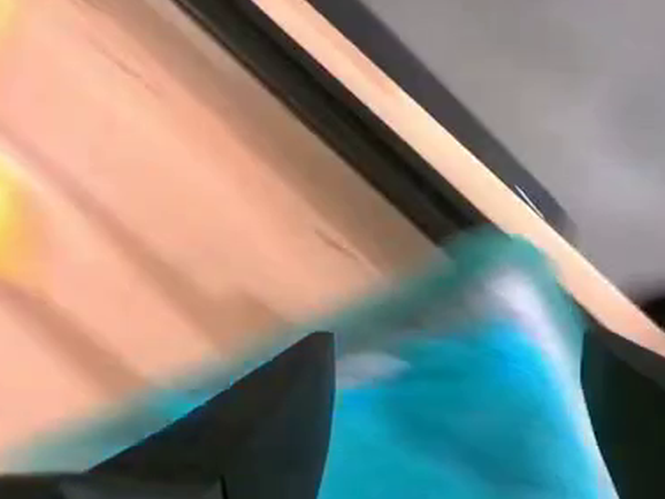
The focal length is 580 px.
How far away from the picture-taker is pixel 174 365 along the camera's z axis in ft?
0.80

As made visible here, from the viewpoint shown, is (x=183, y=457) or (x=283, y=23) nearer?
(x=183, y=457)

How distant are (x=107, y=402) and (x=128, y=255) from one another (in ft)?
0.20

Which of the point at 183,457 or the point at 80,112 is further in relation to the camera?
the point at 80,112

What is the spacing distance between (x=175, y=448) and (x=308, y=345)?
0.116ft

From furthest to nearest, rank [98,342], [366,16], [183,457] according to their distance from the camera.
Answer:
[366,16], [98,342], [183,457]

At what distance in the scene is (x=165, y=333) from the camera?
245mm

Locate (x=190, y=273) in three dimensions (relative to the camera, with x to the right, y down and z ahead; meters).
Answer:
(-0.058, 0.010, 0.249)

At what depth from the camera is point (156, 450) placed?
6.5 centimetres

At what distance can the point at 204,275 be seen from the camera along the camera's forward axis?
0.819ft

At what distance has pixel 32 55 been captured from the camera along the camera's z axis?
26.2cm

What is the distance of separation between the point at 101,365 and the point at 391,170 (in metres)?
0.14

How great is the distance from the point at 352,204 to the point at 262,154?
4.5cm

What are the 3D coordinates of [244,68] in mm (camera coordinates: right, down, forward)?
(-38, -81, 265)

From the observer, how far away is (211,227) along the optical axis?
0.25 m

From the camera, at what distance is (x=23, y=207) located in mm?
251

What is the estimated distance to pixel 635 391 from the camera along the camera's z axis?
0.08 metres

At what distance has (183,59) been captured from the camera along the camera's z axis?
0.868ft

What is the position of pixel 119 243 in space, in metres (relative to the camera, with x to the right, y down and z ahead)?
(-0.087, -0.002, 0.250)

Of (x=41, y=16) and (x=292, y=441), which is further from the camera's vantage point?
(x=41, y=16)

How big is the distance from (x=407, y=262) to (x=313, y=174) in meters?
0.06

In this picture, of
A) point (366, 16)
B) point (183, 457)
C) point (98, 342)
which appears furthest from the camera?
point (366, 16)

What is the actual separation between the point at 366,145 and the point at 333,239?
46 millimetres
